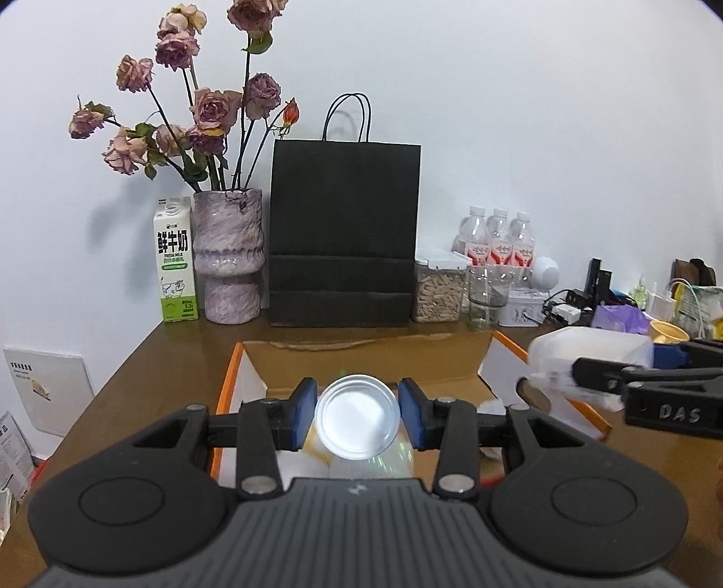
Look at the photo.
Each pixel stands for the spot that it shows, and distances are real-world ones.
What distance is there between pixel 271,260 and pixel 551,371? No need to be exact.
Around 47 centimetres.

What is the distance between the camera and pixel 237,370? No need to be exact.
Around 32 centimetres.

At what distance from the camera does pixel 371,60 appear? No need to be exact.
Around 56 centimetres.

